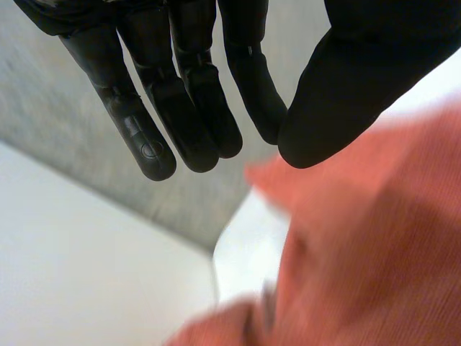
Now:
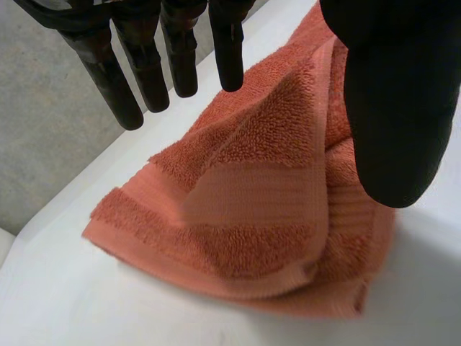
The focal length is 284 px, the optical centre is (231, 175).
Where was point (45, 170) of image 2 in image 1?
[226, 182]
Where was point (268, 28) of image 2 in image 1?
out of view
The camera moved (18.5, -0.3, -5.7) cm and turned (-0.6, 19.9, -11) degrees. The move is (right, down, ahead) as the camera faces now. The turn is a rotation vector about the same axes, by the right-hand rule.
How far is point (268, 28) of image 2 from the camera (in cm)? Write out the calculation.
In image 1: out of view, so can't triangulate
Depth by eye ≈ 47.5 cm
